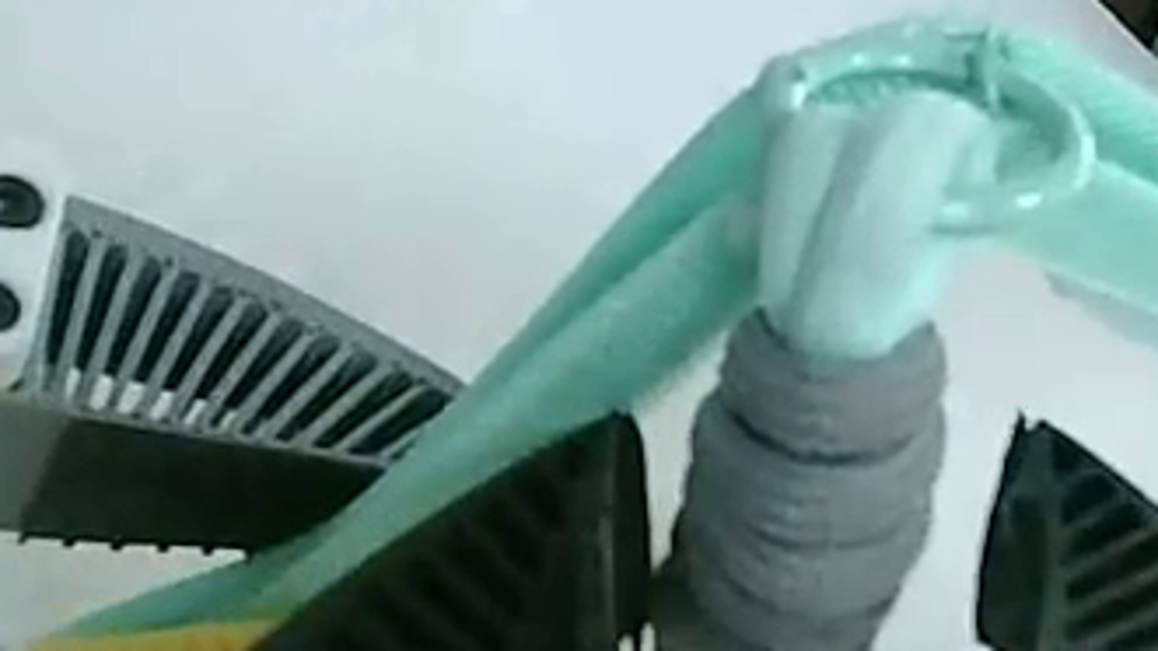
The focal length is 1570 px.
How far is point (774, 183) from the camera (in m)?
0.114
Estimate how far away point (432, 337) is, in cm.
36.5
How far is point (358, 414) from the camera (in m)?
0.150
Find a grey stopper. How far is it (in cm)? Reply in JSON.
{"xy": [802, 526], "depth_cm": 12.0}
